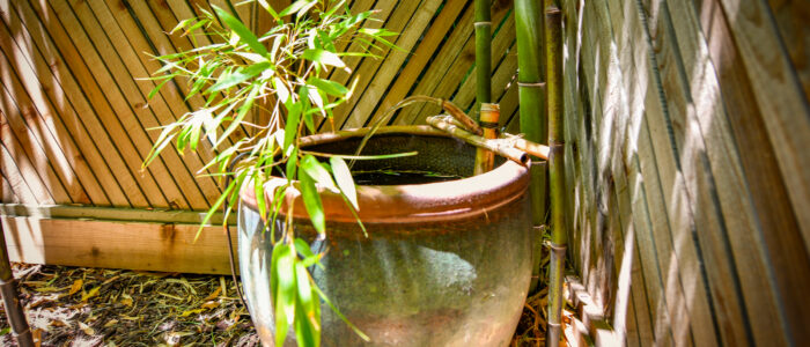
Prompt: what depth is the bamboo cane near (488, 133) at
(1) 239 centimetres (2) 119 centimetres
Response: (2) 119 centimetres

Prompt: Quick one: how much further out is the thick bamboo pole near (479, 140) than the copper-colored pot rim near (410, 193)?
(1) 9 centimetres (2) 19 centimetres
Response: (2) 19 centimetres

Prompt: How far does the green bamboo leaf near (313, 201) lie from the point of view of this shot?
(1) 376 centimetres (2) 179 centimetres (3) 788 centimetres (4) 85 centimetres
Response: (4) 85 centimetres

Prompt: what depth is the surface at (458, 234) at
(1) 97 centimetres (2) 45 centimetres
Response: (1) 97 centimetres

